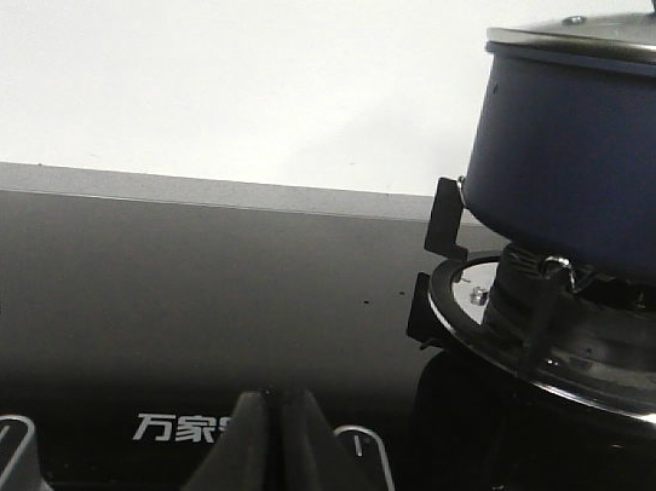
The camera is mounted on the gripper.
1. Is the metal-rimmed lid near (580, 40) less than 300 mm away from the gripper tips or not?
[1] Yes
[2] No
1
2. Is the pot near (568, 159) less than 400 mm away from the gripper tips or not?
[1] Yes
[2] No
1
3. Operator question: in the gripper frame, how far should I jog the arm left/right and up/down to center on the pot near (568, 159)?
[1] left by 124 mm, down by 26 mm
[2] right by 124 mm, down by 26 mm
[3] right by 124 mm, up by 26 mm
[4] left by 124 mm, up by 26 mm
3
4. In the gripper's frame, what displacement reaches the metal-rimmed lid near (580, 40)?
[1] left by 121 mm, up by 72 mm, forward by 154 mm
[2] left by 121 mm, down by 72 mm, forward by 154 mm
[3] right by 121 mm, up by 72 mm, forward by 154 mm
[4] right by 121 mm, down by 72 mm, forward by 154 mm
3
